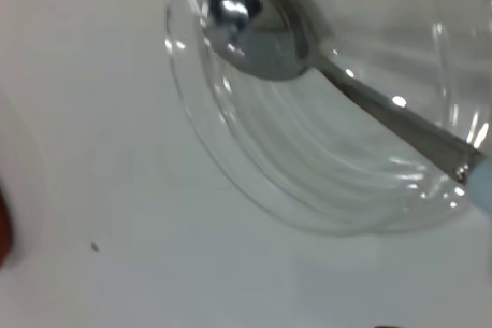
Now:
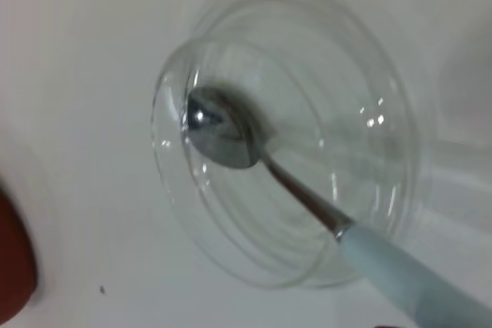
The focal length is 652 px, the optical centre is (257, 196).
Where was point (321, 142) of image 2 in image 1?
[401, 42]
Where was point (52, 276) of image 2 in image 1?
[29, 234]
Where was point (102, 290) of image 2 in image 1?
[94, 248]
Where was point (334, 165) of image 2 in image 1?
[418, 73]
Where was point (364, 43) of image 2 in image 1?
out of view
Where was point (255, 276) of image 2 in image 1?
[294, 225]
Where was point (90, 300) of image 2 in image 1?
[78, 260]
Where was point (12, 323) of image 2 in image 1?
out of view
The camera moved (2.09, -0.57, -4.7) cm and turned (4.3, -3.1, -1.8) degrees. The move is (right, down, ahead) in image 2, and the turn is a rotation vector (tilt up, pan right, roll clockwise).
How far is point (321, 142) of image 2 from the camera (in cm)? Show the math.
In image 1: (401, 42)
Lens distortion: small
Corrected for the turn = (401, 42) rotated by (-4.3, 3.1, 1.8) degrees = (440, 96)
Disparity in x = 440 - 321 = 119 px
Pixels from centre = 440 - 257 = 183 px
Depth = (focal length × move right - pixels from centre × move ahead) / disparity = (652 × 2.09 - 183 × (-4.7)) / 119 = (1362.68 - (-860.1)) / 119 = 2222.78 / 119 = 18.7 cm
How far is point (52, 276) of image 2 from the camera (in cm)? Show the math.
In image 1: (29, 234)
Lens distortion: small
Corrected for the turn = (29, 234) rotated by (-4.3, 3.1, 1.8) degrees = (65, 276)
Disparity in x = 65 - 52 = 13 px
Pixels from centre = 65 - 257 = -192 px
Depth = (focal length × move right - pixels from centre × move ahead) / disparity = (652 × 2.09 - (-192) × (-4.7)) / 13 = (1362.68 - 902.4) / 13 = 460.28 / 13 = 35.4 cm
